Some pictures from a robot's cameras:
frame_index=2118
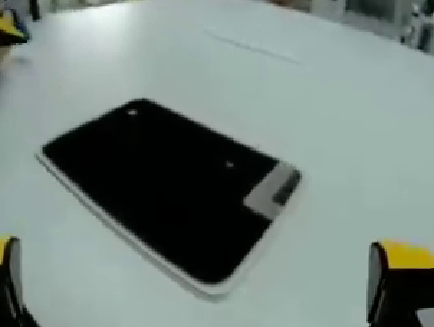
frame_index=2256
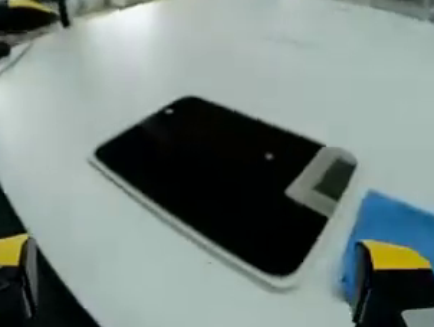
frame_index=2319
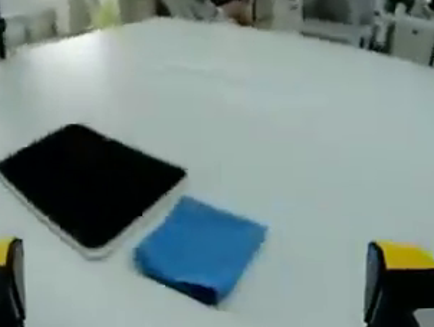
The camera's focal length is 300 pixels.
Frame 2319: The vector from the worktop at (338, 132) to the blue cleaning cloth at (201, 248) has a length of thirteen inches.
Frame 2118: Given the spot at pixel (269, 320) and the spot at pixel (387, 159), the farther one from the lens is the spot at pixel (387, 159).
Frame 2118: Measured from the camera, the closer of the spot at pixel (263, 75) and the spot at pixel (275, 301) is the spot at pixel (275, 301).
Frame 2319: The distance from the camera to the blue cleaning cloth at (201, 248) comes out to eleven inches.
